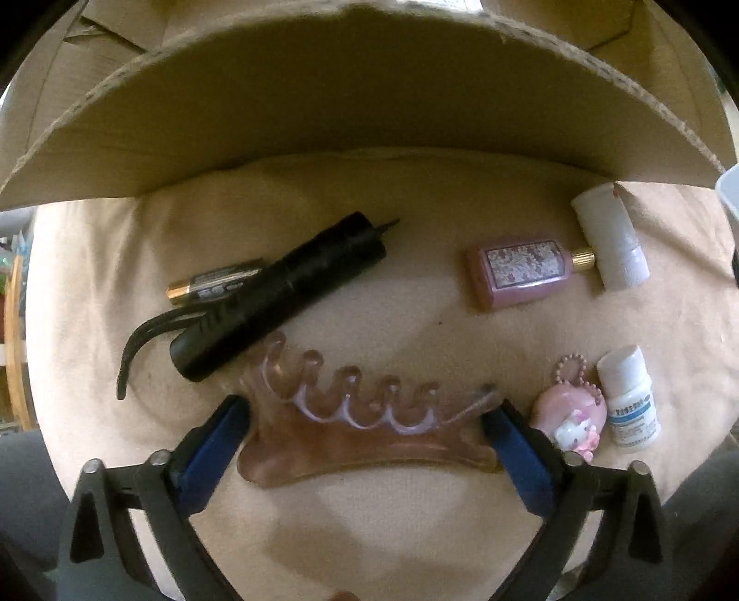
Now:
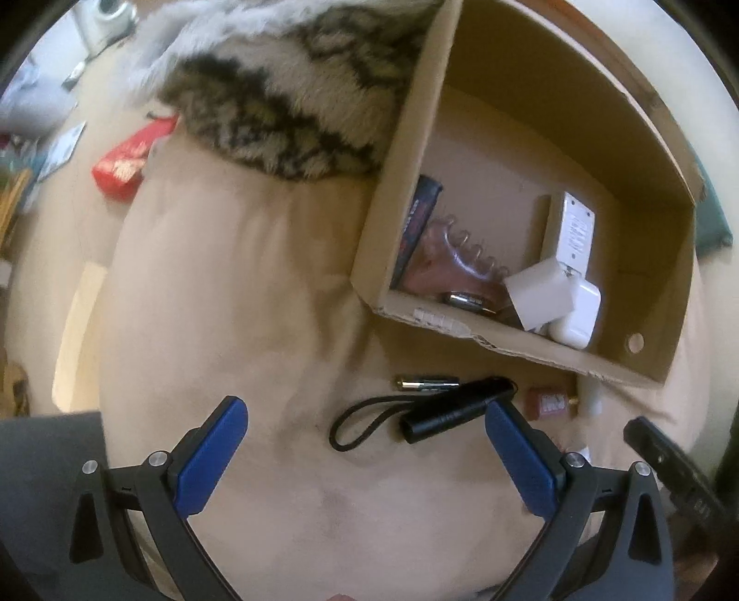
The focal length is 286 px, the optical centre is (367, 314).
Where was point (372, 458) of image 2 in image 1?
[172, 409]
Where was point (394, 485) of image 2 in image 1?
hidden
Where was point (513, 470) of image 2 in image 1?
on the gripper
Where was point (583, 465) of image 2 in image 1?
on the gripper
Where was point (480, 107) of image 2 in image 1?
out of view
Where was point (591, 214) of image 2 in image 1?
out of view
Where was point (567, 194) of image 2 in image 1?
out of view
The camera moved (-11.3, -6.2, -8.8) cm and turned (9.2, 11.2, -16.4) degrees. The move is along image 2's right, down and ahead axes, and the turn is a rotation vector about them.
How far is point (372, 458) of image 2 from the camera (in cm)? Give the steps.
Match in image 1: (172, 409)
Lens distortion: too large to triangulate
Depth ≈ 16.0 cm
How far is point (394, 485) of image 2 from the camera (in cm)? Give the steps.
Match in image 1: hidden, so can't triangulate
Depth ≈ 16.0 cm
